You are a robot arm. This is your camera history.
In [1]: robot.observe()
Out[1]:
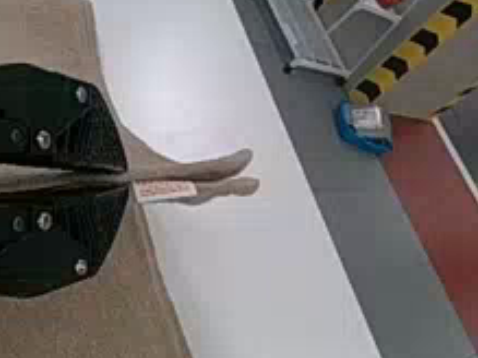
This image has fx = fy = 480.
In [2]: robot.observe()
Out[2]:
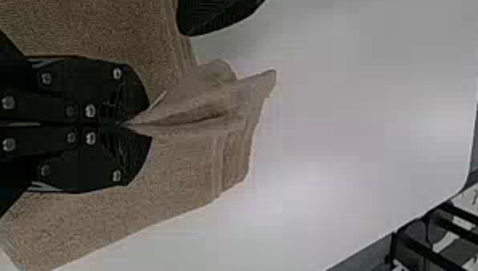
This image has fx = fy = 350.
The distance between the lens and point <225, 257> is 1.3 ft.
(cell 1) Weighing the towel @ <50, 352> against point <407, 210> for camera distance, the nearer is the towel @ <50, 352>.
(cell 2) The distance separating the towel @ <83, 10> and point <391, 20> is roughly 1.2 ft.
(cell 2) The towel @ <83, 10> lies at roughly 0.9 ft from the camera.
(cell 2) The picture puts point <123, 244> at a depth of 1.1 ft.
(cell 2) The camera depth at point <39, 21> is 0.8 ft.
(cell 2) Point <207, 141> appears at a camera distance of 1.0 ft.
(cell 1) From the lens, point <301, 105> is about 7.2 ft away.
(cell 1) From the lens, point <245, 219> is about 1.6 ft away.
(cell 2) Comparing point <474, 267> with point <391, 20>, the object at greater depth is point <474, 267>.
